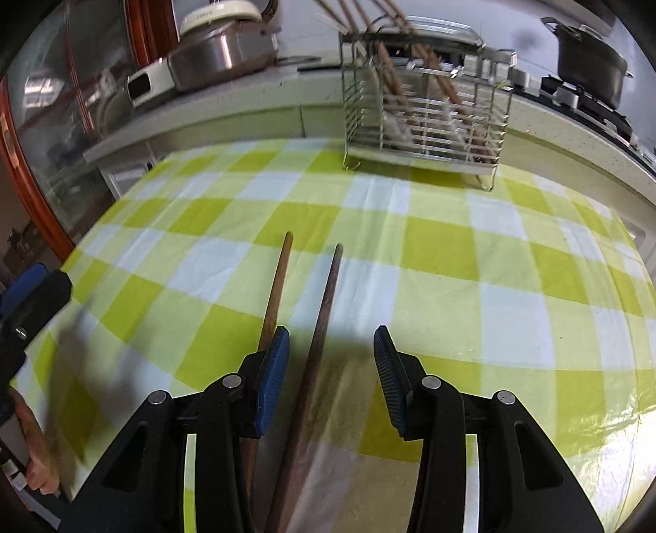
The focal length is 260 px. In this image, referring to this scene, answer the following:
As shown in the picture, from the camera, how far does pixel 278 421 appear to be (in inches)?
4.27

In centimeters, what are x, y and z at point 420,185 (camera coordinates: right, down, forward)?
(9.1, -8.1, 23.2)

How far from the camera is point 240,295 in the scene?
164mm

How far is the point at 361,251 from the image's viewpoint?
18.0 centimetres

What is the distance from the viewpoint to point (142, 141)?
41.5 cm

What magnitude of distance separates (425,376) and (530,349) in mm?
95

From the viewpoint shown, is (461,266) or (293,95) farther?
(293,95)

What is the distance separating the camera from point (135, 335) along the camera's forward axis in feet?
0.481

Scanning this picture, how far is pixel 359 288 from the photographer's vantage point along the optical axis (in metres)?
0.158

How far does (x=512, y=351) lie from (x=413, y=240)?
0.107m

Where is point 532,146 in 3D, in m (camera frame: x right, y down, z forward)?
(0.261, -0.156, 0.219)

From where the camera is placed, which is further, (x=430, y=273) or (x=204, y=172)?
(x=204, y=172)

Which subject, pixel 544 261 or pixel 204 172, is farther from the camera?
pixel 204 172

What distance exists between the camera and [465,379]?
4.40 inches

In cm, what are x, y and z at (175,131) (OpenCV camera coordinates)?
(-29.3, -26.2, 37.8)

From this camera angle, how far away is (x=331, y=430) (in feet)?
0.339

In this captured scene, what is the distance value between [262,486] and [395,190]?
0.810ft

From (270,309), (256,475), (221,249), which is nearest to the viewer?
(256,475)

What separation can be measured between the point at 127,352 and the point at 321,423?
0.150 m

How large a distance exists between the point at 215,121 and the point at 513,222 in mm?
440

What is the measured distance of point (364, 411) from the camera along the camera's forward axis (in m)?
0.109

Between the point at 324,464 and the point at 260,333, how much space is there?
0.082m

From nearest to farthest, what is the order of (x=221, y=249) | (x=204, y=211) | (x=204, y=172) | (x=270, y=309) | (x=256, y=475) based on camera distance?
(x=256, y=475) → (x=270, y=309) → (x=221, y=249) → (x=204, y=211) → (x=204, y=172)
